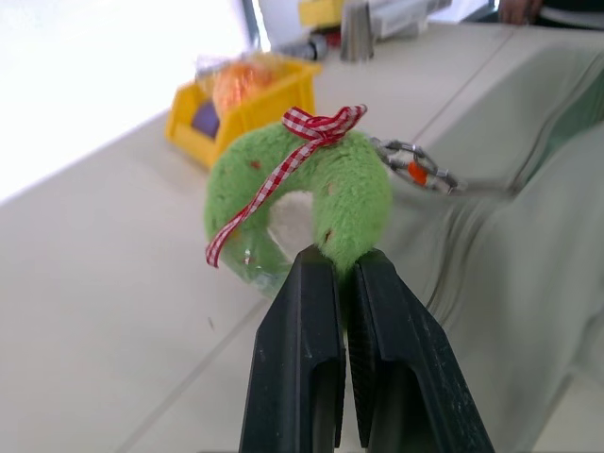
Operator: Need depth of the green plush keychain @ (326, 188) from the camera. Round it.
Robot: 0.09 meters
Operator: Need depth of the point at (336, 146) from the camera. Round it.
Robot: 0.09 meters
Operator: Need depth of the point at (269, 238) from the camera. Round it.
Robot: 0.11 meters
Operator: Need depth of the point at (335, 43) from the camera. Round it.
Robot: 0.68 meters
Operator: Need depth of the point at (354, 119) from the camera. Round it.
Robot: 0.09 meters
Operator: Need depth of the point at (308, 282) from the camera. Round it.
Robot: 0.07 meters
